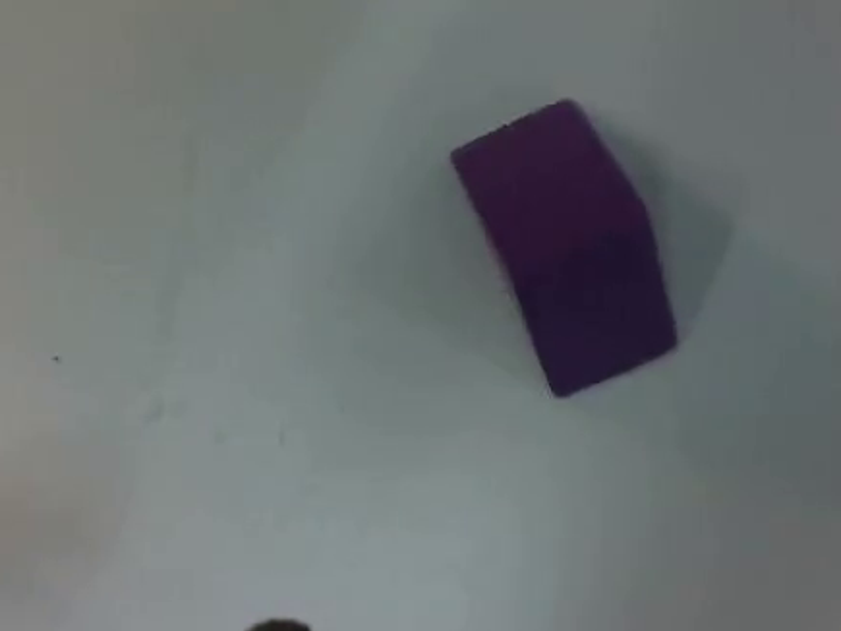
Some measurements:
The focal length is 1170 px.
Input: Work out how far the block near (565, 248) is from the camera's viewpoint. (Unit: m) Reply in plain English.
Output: In this image, the depth of the block near (565, 248) is roughly 0.224 meters.
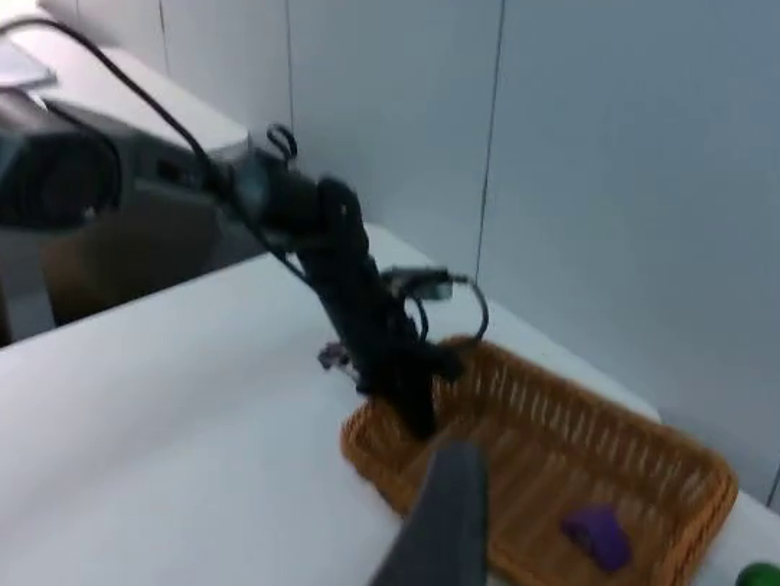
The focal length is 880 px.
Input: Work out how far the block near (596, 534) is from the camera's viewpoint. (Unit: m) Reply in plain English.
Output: In this image, the depth of the block near (596, 534) is roughly 0.720 meters.
